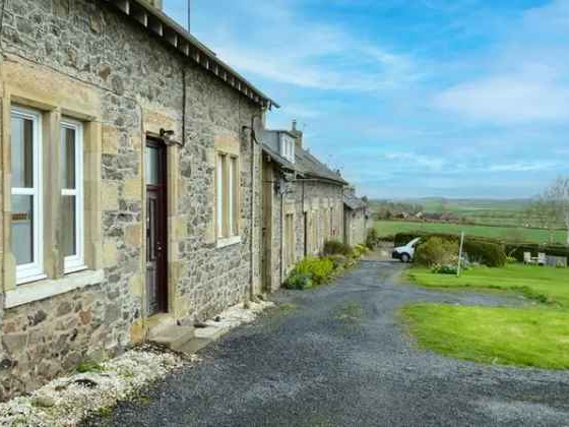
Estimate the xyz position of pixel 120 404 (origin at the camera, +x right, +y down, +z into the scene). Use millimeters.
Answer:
(-1676, 1946, 5703)

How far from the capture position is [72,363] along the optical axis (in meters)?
6.21

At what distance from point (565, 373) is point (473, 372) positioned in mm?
1389

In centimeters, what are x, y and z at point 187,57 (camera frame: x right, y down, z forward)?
(-159, -256, 922)

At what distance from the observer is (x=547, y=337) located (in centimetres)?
1095

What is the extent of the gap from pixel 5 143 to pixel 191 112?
4944 millimetres

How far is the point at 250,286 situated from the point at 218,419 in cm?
820

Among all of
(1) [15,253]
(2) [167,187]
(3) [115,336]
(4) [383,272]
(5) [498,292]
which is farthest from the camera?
(4) [383,272]

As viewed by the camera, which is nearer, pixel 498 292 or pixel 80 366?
pixel 80 366

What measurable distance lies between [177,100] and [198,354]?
4.00 metres

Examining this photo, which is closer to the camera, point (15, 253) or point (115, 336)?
point (15, 253)

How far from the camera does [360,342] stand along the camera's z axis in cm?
967

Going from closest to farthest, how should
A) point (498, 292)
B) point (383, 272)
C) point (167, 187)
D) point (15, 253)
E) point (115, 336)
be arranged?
1. point (15, 253)
2. point (115, 336)
3. point (167, 187)
4. point (498, 292)
5. point (383, 272)

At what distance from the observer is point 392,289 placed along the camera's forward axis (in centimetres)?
1900

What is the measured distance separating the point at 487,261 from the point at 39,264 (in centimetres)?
3329

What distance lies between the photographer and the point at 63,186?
6269 millimetres

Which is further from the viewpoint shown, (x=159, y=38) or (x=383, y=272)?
(x=383, y=272)

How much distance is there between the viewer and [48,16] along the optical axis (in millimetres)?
5609

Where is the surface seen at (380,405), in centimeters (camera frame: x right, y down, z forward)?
(106, 211, 632)

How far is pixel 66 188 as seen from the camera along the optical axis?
249 inches

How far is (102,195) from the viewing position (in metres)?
6.71

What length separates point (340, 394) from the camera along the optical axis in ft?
21.6

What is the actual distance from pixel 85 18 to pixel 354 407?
524 cm
